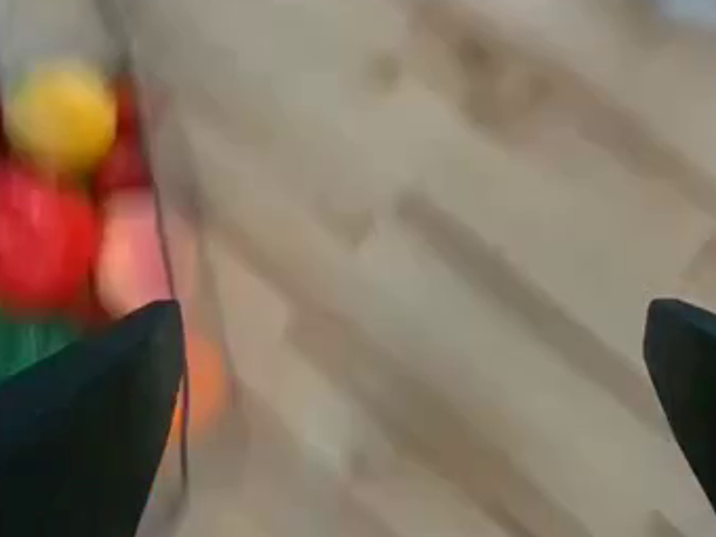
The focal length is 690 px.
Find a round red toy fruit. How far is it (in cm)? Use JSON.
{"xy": [28, 222], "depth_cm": 29.0}
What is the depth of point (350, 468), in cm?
32.5
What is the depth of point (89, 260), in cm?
30.6
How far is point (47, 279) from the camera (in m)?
0.295
